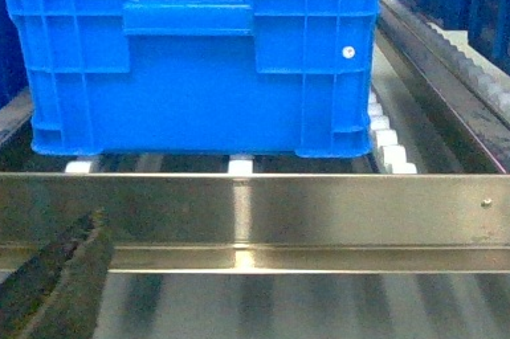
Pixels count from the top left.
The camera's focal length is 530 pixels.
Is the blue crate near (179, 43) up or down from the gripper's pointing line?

down

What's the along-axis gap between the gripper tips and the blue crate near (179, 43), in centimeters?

33.4 cm

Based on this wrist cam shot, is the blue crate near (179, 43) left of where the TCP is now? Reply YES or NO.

YES

